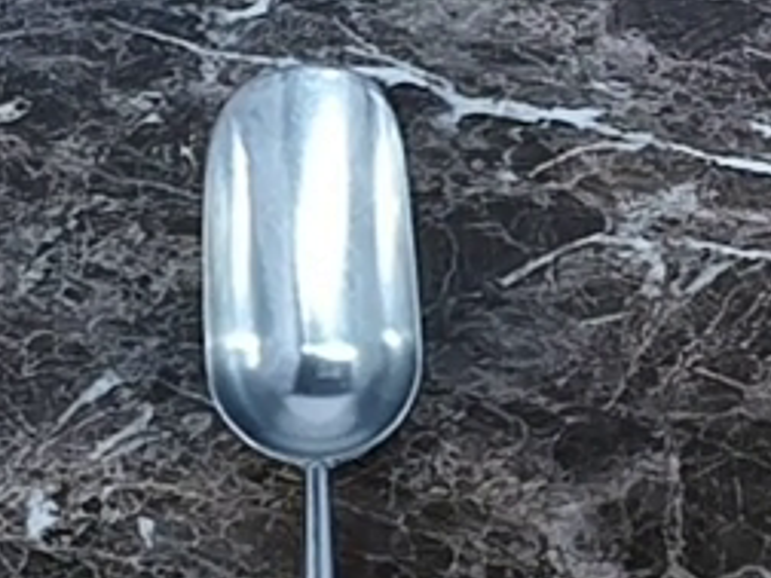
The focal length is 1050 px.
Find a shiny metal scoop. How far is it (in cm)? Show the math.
Pixel: (310, 227)
Opposite edges: (213, 392), (418, 386)
Size in the image = sqrt((418 - 213)**2 + (392 - 386)**2) = 205 px
Physical size ~ 5.3 cm
Distance from the camera = focal length * physical size / size in the image = 1050 * 5.3 / 205 = 27.1 cm
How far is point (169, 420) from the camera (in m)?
0.296
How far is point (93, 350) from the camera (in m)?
0.312
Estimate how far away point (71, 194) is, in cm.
35.5
